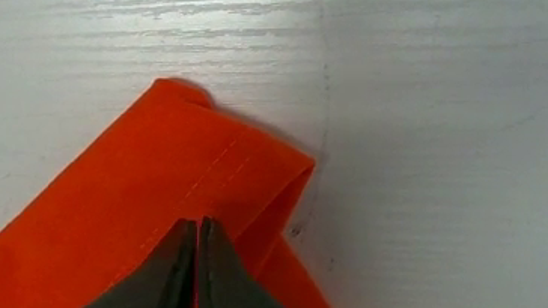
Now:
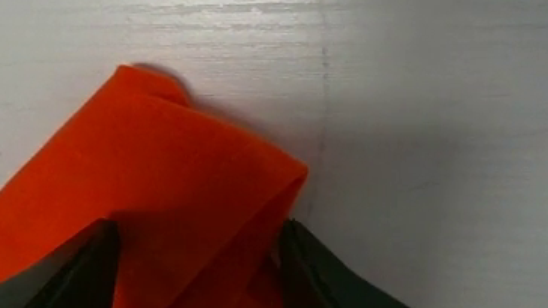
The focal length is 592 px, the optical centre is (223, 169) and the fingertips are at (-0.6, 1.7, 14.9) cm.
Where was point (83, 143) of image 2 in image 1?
[124, 145]
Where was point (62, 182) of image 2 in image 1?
[103, 179]
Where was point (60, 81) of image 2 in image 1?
[101, 94]
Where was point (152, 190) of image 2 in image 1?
[185, 182]
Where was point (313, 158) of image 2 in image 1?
[318, 152]
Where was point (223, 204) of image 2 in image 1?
[246, 192]
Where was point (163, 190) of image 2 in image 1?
[194, 182]
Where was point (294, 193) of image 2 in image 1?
[304, 180]
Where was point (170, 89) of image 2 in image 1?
[201, 98]
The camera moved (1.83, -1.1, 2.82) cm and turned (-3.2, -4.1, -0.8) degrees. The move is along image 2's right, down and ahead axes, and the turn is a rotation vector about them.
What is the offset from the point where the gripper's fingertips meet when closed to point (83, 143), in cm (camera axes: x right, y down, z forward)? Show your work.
In image 1: (124, 145)
Lens distortion: small
Without the rotation = (124, 145) rotated by (3.2, 4.1, 0.8) degrees = (167, 111)
Parallax in x = 167 - 83 = 84 px
Pixels from centre = 167 - 223 = -56 px
Depth = (focal length * move right - pixels from centre * move ahead) / parallax = (592 * 1.83 - (-56) * 2.82) / 84 = (1083.36 - (-157.92)) / 84 = 1241.28 / 84 = 14.8 cm
Right of the camera = (x - centre x) * depth / focal length = (83 - 223) * 14.8 / 592 = -3.5 cm
Down from the camera = (y - centre y) * depth / focal length = (143 - 169) * 14.8 / 592 = -0.7 cm
From the fingertips = (right, down, depth) - fingertips = (-3.5, -0.7, 14.8) - (-0.6, 1.7, 14.9) = (-2.9, -2.4, -0.1) cm
Between the fingers? no
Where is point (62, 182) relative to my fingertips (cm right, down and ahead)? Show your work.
In image 1: (103, 179)
Lens distortion: small
Without the rotation = (103, 179) rotated by (3.2, 4.1, 0.8) degrees = (147, 145)
Parallax in x = 147 - 62 = 85 px
Pixels from centre = 147 - 223 = -76 px
Depth = (focal length * move right - pixels from centre * move ahead) / parallax = (592 * 1.83 - (-76) * 2.82) / 85 = (1083.36 - (-214.32)) / 85 = 1297.68 / 85 = 15.3 cm
Right of the camera = (x - centre x) * depth / focal length = (62 - 223) * 15.3 / 592 = -4.2 cm
Down from the camera = (y - centre y) * depth / focal length = (182 - 169) * 15.3 / 592 = 0.3 cm
From the fingertips = (right, down, depth) - fingertips = (-4.2, 0.3, 15.3) - (-0.6, 1.7, 14.9) = (-3.6, -1.4, 0.4) cm
Between the fingers? maybe
